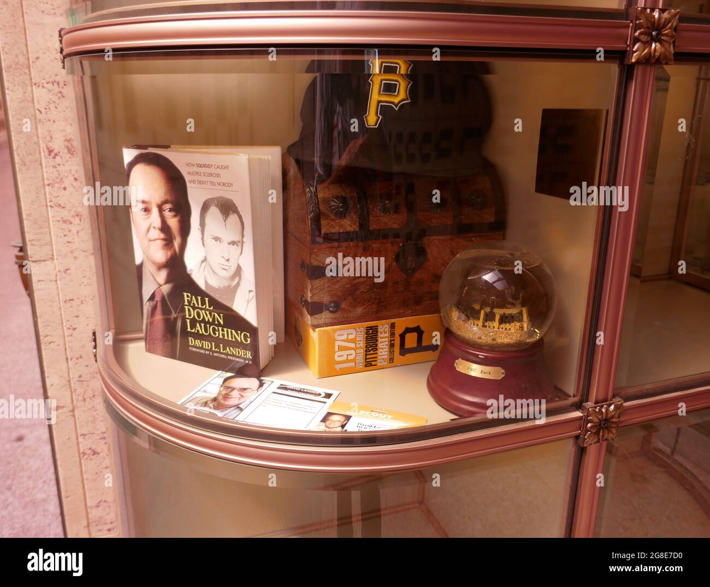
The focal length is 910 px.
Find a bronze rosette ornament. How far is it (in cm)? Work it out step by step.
Position in the image: (655, 35)
Edge pixels: (646, 63), (662, 9)
Apparent size = √((662 − 646)² + (63 − 9)²) = 56 px
True size ≈ 4.9 cm
Depth = focal length × true size / apparent size = 910 × 4.9 / 56 = 79.6 cm
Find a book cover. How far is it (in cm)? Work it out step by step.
Position in the image: (196, 256)
Edge pixels: (177, 152), (215, 367)
Apparent size = √((215 − 177)² + (367 − 152)²) = 218 px
True size ≈ 22.0 cm
Depth = focal length × true size / apparent size = 910 × 22.0 / 218 = 91.8 cm
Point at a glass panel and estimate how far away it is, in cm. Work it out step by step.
Position in the image: (404, 165)
Edge pixels: (93, 156), (596, 241)
Apparent size = √((596 − 93)² + (241 − 156)²) = 510 px
True size ≈ 50.5 cm
Depth = focal length × true size / apparent size = 910 × 50.5 / 510 = 90.1 cm
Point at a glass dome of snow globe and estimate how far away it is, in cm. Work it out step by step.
Position in the image: (497, 296)
Edge pixels: (439, 290), (555, 305)
Apparent size = √((555 − 439)² + (305 − 290)²) = 117 px
True size ≈ 11.5 cm
Depth = focal length × true size / apparent size = 910 × 11.5 / 117 = 89.4 cm
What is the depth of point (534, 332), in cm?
89.5
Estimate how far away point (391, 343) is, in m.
0.951
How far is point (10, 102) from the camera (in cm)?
103.4
